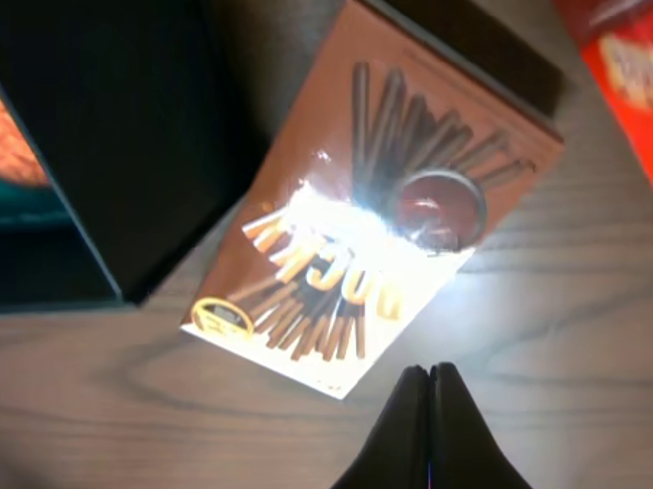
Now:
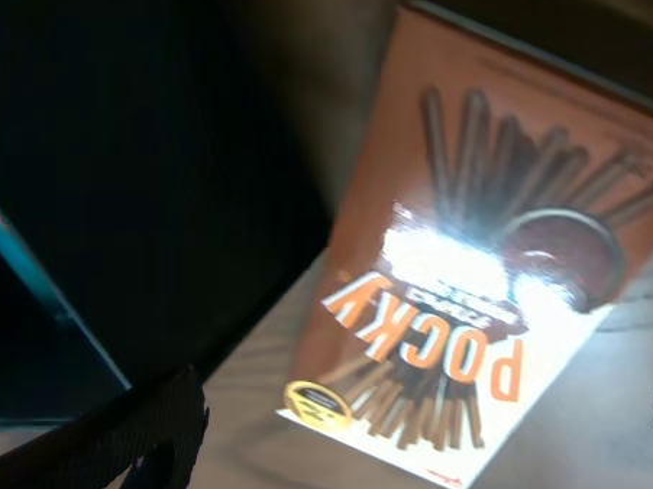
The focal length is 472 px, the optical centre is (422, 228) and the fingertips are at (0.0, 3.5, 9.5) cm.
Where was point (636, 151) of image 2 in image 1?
[505, 135]
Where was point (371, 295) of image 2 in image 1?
[287, 225]
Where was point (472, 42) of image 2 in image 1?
[400, 35]
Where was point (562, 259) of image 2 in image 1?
[443, 209]
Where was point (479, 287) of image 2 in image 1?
[378, 226]
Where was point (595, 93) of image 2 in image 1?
[483, 89]
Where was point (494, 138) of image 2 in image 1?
[406, 110]
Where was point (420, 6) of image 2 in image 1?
out of view
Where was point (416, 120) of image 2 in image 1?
[347, 86]
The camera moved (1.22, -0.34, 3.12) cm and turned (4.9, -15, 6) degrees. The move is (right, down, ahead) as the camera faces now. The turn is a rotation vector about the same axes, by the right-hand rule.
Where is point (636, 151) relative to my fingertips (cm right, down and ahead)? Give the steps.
Same point in image 1: (505, 135)
Lens distortion: small
Without the rotation = (505, 135) rotated by (-4.9, 15, -6) degrees = (630, 155)
Shift in x = 630 - 636 = -6 px, too small to triangulate
Depth by eye ≈ 10.0 cm
Right of the camera = (x - centre x) * depth / focal length = (636 - 422) * 10.0 / 472 = 4.5 cm
Down from the camera = (y - centre y) * depth / focal length = (151 - 228) * 10.0 / 472 = -1.6 cm
From the fingertips = (right, down, depth) - fingertips = (4.5, -1.6, 10.0) - (0.0, 3.5, 9.5) = (4.5, -5.1, 0.5) cm
Is that point where the fingertips would close? no
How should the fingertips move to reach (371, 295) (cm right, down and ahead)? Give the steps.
Same point in image 1: (287, 225)
Lens distortion: small
Without the rotation = (287, 225) rotated by (-4.9, 15, -6) degrees = (416, 272)
Shift in x = 416 - 371 = 45 px
Pixels from centre = 416 - 422 = -6 px
Depth = (focal length * move right - pixels from centre * move ahead) / shift = (472 * 1.22 - (-6) * 3.12) / 45 = (575.84 - (-18.72)) / 45 = 594.56 / 45 = 13.2 cm
Right of the camera = (x - centre x) * depth / focal length = (371 - 422) * 13.2 / 472 = -1.4 cm
Down from the camera = (y - centre y) * depth / focal length = (295 - 228) * 13.2 / 472 = 1.9 cm
From the fingertips = (right, down, depth) - fingertips = (-1.4, 1.9, 13.2) - (0.0, 3.5, 9.5) = (-1.4, -1.6, 3.7) cm
Is that point where the fingertips would close? no
